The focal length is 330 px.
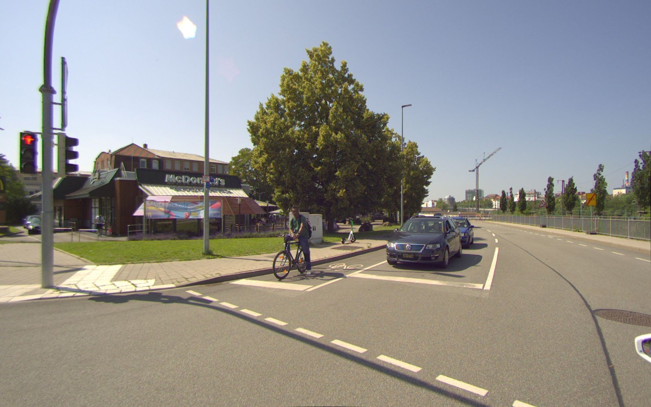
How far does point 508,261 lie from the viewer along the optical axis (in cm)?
1028

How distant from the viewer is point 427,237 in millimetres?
9335

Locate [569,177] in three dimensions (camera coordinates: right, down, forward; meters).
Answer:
(25.36, -2.82, 35.04)

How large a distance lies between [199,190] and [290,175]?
512 inches

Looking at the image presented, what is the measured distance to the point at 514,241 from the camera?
16802 millimetres

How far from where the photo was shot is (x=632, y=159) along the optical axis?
22137mm

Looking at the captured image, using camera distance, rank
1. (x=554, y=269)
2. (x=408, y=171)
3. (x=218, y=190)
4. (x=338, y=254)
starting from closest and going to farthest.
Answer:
(x=554, y=269)
(x=338, y=254)
(x=218, y=190)
(x=408, y=171)

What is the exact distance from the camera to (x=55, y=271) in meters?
7.83

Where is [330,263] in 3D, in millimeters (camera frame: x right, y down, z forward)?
(71, 1621, 9854)

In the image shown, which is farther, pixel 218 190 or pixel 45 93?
pixel 218 190

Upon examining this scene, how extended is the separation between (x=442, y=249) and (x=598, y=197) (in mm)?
26971

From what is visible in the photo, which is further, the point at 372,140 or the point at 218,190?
the point at 218,190

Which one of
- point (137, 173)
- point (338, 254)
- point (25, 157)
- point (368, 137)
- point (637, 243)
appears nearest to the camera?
point (25, 157)

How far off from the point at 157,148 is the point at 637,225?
82.0 metres

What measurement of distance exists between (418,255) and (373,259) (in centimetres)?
177

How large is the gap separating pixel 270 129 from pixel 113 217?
55.2 feet

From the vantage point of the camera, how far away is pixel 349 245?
13396mm

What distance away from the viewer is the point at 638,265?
31.9ft

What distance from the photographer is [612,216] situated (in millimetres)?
22258

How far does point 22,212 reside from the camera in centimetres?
5085

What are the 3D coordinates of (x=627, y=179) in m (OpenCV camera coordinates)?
(19.97, -1.67, 22.27)

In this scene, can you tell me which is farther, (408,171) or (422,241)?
(408,171)

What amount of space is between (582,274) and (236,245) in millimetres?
10427
